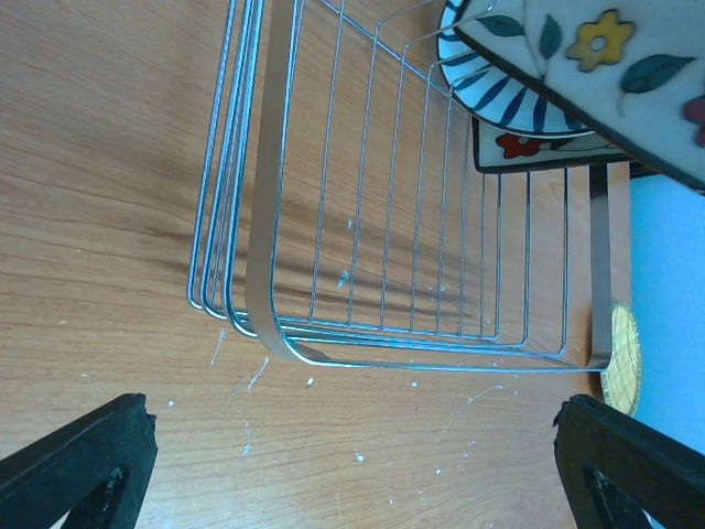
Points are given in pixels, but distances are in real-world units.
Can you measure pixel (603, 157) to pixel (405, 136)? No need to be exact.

0.15 m.

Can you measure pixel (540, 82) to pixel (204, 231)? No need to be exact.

0.23 m.

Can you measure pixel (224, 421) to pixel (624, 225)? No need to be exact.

0.78 m.

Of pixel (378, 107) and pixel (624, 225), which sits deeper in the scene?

Pixel (624, 225).

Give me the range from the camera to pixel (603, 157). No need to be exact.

0.31 m.

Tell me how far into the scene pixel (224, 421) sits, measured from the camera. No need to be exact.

0.23 m.

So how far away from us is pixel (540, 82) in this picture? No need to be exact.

0.28 m.

